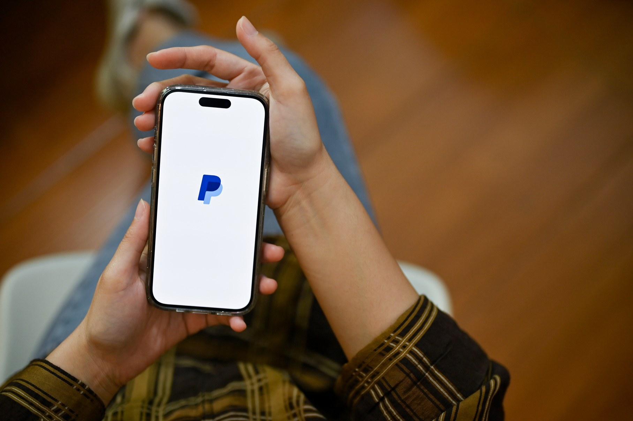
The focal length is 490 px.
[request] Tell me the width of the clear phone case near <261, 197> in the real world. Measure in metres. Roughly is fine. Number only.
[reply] 0.07
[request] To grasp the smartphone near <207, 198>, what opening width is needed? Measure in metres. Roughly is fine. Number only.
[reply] 0.07
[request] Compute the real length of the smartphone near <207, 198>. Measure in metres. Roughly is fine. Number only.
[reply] 0.15
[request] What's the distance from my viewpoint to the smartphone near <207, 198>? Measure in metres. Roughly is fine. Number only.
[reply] 0.32
